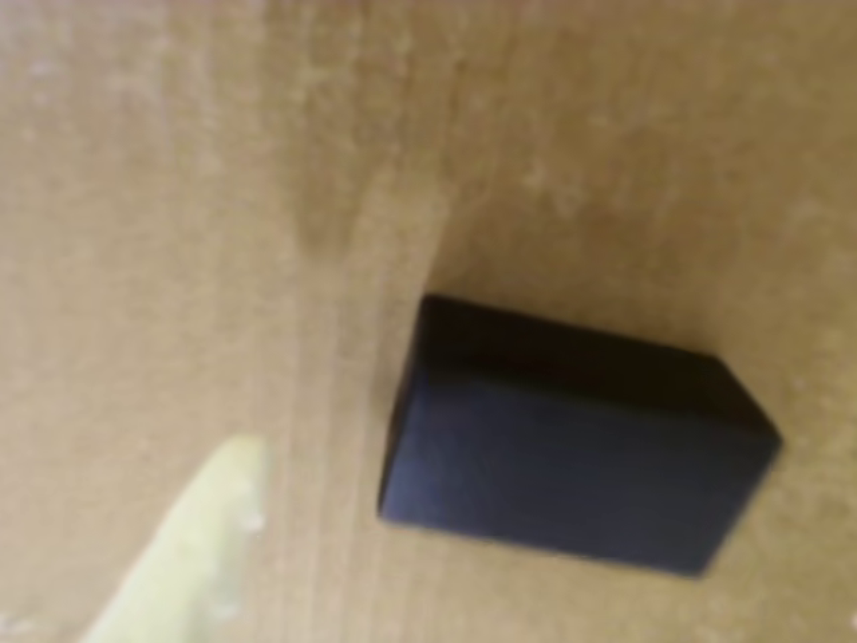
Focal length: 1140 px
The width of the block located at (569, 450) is 2 cm.
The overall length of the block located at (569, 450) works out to 3 cm.
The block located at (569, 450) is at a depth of 10 cm.
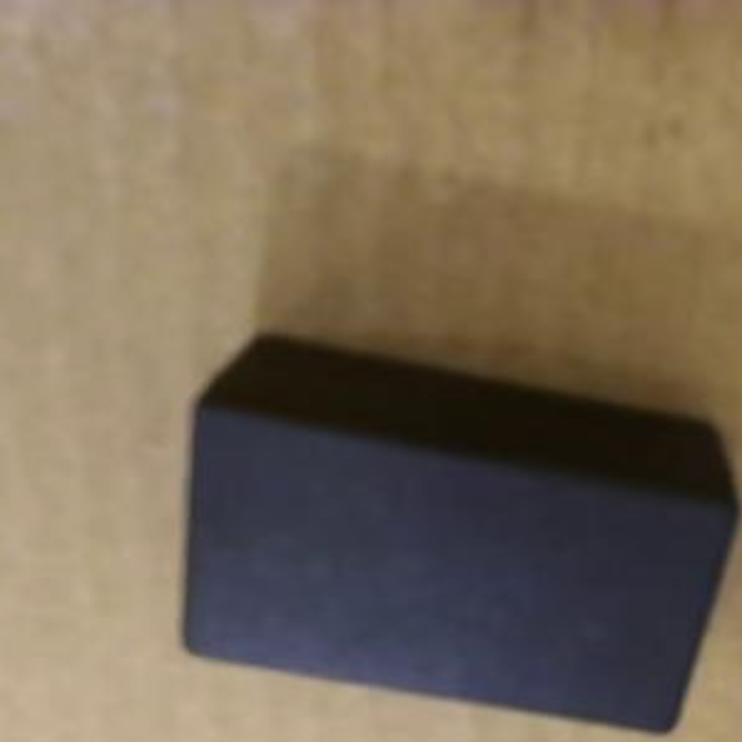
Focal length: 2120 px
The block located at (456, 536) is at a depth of 13 cm.
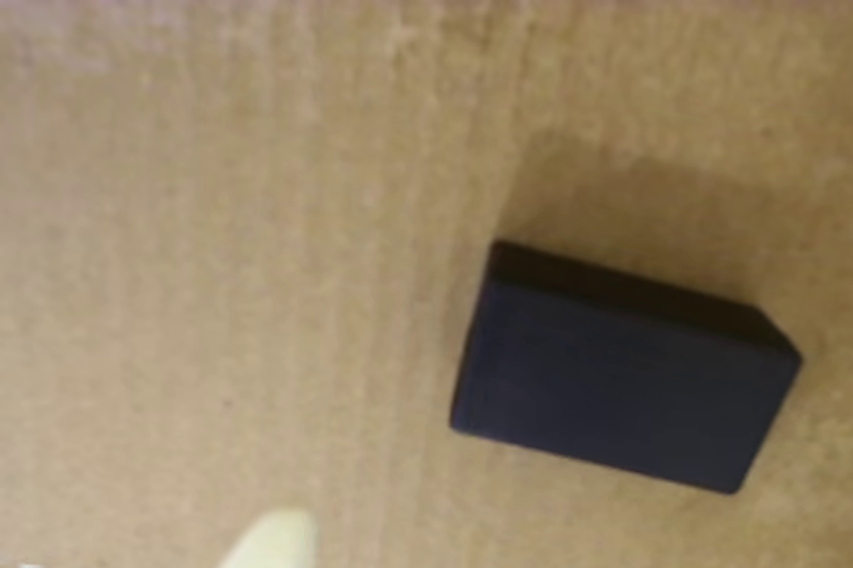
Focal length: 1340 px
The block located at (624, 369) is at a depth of 14 cm.
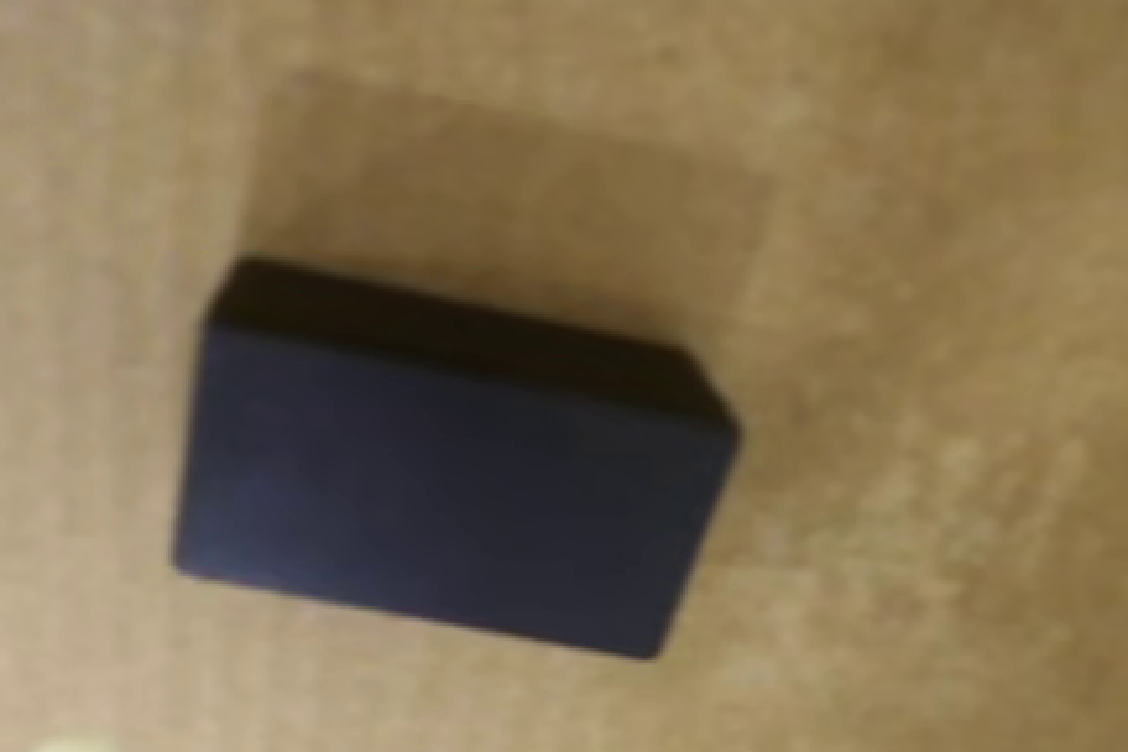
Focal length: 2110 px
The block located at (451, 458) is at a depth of 13 cm.
